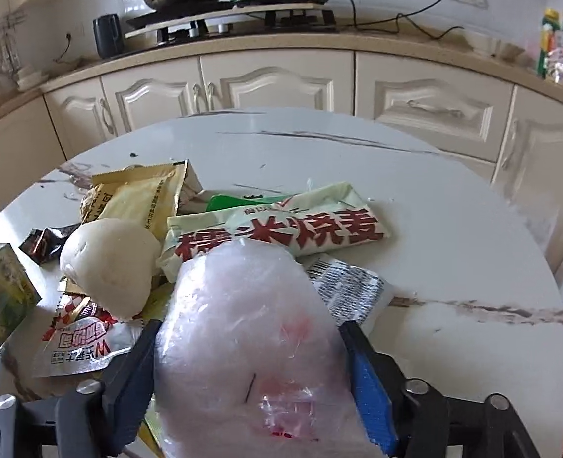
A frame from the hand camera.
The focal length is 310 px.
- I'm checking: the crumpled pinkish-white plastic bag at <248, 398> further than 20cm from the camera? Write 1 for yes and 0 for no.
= 0
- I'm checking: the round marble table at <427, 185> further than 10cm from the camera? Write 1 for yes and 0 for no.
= 1
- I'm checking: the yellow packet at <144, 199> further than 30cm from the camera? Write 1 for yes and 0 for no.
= 0
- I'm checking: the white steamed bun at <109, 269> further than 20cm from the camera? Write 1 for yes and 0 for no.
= 0
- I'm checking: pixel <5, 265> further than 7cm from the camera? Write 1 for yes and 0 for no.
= 1
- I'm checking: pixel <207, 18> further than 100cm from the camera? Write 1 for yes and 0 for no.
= 0
